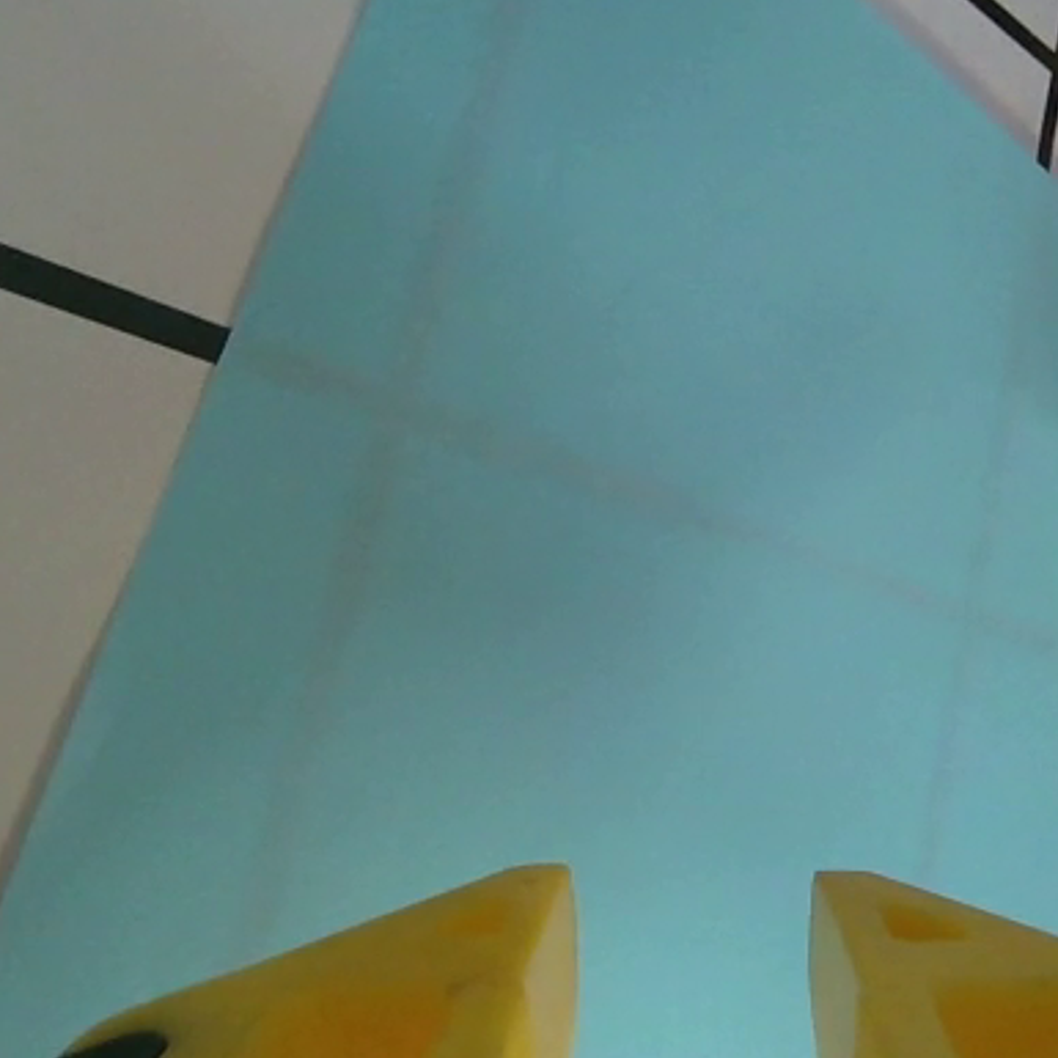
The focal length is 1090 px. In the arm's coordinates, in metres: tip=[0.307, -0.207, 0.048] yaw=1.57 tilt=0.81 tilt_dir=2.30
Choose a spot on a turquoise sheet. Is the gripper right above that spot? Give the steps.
Turquoise sheet: pixel (707, 498)
Spot straight below the gripper: (481, 836)
Error right in the picture ≈ 0.032 m
Error up in the picture ≈ 0.040 m
Picture right, in the arm's axes = (cos(yaw), sin(yaw)) = (cos(1.57), sin(1.57)) = (0.001, 1.000)
Picture up, in the arm's axes = (-sin(yaw), cos(yaw)) = (-1.000, 0.001)
Move = error right · picture right + error up · picture up = 0.032 · (0.001, 1.000) + 0.040 · (-1.000, 0.001) = (-0.040, 0.032) m
New position = tip + move = (0.307, -0.207) + (-0.040, 0.032) = (0.267, -0.175) m
Length of the move = √((-0.040)² + 0.032²) = 0.051 m
Lined up (within 0.02 m)? 0.051 ≥ 0.02, so no
